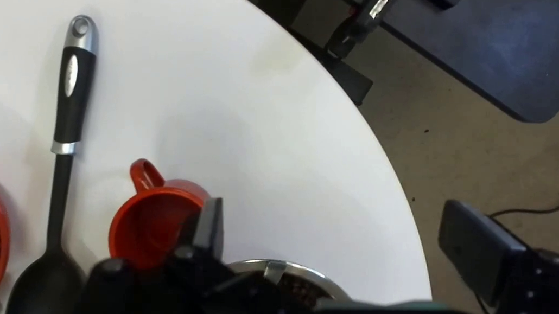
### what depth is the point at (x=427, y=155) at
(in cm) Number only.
120.9

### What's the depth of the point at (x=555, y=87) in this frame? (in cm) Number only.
38.6

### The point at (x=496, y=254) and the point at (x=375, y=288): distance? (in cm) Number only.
31.4

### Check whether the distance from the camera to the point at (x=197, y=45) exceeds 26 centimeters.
yes

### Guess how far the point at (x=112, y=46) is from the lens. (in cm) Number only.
37.8

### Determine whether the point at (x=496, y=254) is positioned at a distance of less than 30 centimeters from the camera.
yes

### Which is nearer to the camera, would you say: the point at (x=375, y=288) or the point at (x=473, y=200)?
point at (x=375, y=288)

